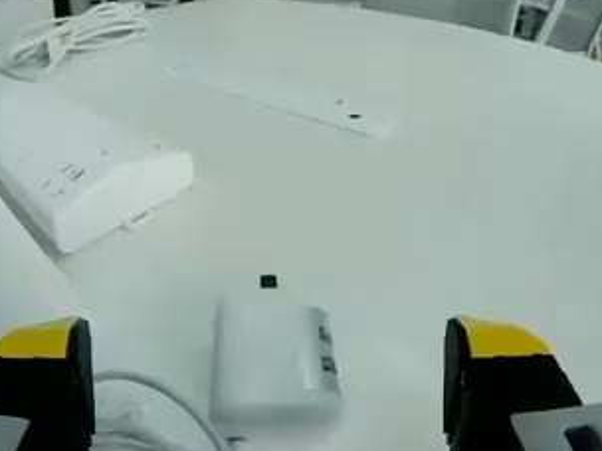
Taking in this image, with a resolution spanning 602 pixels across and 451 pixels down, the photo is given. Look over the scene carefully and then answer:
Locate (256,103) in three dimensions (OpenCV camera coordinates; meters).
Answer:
(-0.039, -0.106, 0.353)

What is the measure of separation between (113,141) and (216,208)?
7.1 centimetres

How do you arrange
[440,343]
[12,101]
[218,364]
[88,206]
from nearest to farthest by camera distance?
[218,364] → [440,343] → [88,206] → [12,101]

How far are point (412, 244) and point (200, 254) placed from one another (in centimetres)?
10.7

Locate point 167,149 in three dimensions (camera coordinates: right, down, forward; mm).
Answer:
(-75, -41, 224)

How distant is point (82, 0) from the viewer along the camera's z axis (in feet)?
11.677

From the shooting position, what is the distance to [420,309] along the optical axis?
0.178 m

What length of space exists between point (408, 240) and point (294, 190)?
75 millimetres

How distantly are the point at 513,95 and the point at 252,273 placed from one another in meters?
0.364

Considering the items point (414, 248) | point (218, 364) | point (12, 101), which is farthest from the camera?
point (12, 101)

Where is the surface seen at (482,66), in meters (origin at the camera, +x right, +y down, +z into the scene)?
(0.245, -0.200, 0.490)

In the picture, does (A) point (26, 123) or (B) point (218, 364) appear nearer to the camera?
(B) point (218, 364)

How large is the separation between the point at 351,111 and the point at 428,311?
21.5cm

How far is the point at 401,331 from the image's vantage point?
16.8 centimetres

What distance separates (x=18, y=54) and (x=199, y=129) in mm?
362

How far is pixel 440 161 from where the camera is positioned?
282 millimetres

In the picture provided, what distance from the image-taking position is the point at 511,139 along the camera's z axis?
0.313 metres

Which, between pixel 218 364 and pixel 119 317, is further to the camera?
pixel 119 317

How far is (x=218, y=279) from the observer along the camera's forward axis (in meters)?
0.190

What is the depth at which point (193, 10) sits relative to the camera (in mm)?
777

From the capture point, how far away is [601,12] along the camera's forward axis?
1.097m

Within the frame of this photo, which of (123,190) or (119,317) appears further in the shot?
(123,190)

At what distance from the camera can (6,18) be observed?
1531 millimetres
